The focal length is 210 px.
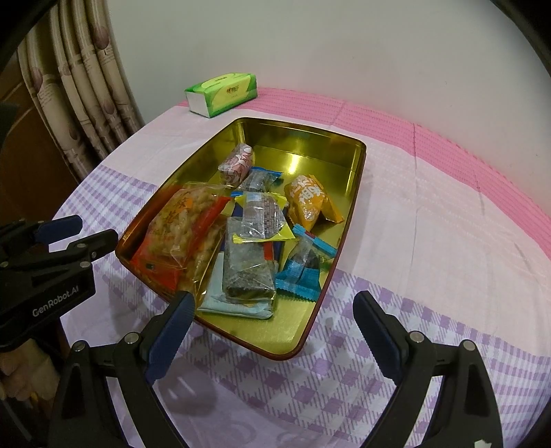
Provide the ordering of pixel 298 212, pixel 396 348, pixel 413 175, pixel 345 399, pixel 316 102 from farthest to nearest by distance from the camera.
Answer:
pixel 316 102
pixel 413 175
pixel 298 212
pixel 345 399
pixel 396 348

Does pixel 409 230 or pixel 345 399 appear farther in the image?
pixel 409 230

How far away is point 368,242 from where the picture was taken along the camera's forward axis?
0.652ft

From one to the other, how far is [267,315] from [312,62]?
49.6 centimetres

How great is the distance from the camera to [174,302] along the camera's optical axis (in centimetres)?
8.7

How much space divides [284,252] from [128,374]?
15.1 centimetres

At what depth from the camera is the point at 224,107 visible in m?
0.374

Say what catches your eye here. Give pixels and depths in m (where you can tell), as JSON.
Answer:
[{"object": "orange packet", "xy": [309, 200], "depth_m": 0.188}, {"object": "patterned curtain", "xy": [75, 89]}, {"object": "green tissue pack", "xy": [221, 95], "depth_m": 0.350}, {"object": "gold tin tray", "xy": [288, 330], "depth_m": 0.156}, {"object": "pink-patterned sweet", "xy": [237, 164], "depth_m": 0.229}]

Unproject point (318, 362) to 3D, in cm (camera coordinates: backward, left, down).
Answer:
(-14.1, -3.4, 9.9)

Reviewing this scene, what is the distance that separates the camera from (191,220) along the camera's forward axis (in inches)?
6.52

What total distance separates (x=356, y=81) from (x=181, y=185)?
412 millimetres

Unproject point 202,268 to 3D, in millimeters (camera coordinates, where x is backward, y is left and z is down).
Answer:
(-177, 62, 30)

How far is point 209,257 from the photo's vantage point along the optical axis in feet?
0.604

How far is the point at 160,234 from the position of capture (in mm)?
154

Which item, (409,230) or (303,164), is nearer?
(409,230)

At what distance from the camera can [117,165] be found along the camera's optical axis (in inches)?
12.43

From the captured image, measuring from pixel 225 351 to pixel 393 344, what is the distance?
0.130 metres

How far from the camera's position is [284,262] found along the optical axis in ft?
0.583
